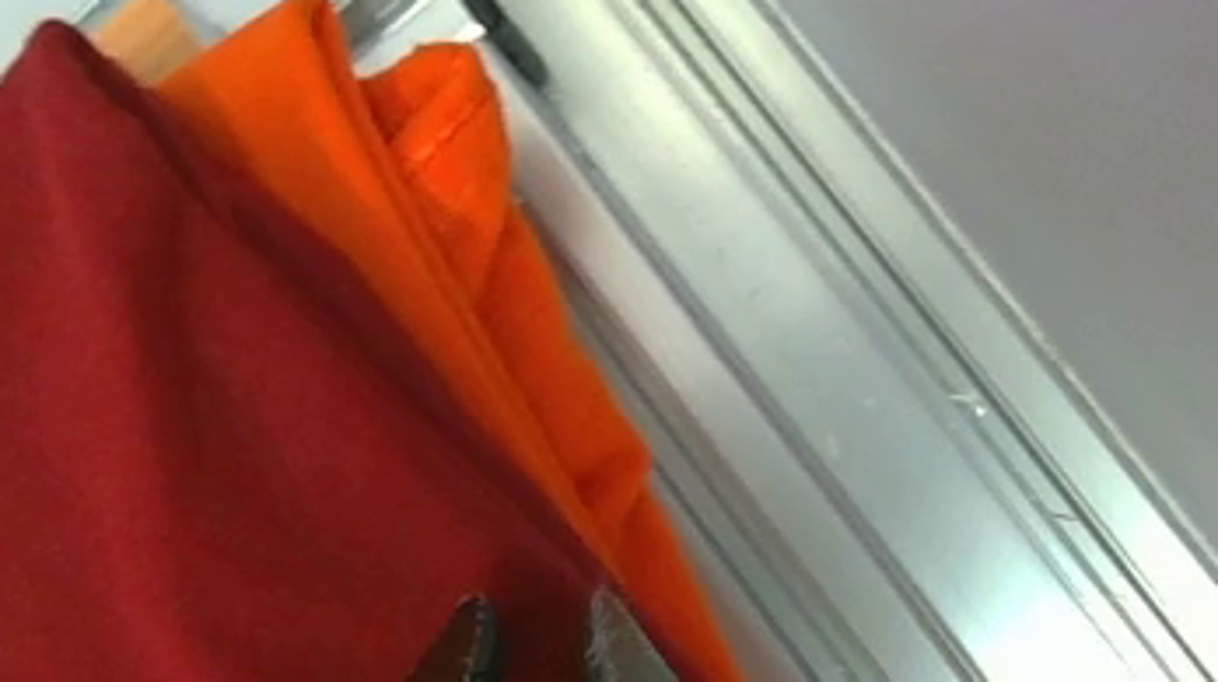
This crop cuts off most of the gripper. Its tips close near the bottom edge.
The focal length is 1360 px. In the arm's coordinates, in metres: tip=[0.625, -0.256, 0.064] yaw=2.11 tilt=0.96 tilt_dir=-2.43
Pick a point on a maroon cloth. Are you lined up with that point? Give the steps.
Maroon cloth: at (43, 508)
Going straight down, the gripper lands at: (564, 645)
Gap right in the picture ≈ -0.065 m
Gap up in the picture ≈ 0.017 m
Picture right, in the arm's axes = (cos(yaw), sin(yaw)) = (cos(2.11), sin(2.11)) = (-0.513, 0.858)
Picture up, in the arm's axes = (-sin(yaw), cos(yaw)) = (-0.858, -0.513)
Move = gap right × picture right + gap up × picture up = -0.065 × (-0.513, 0.858) + 0.017 × (-0.858, -0.513) = (0.019, -0.064) m
New position = tip + move = (0.625, -0.256) + (0.019, -0.064) = (0.644, -0.320) m
Length of the move = √(0.019² + (-0.064)²) = 0.067 m
Lined up (within 0.02 m)? 0.067 ≥ 0.02, so no
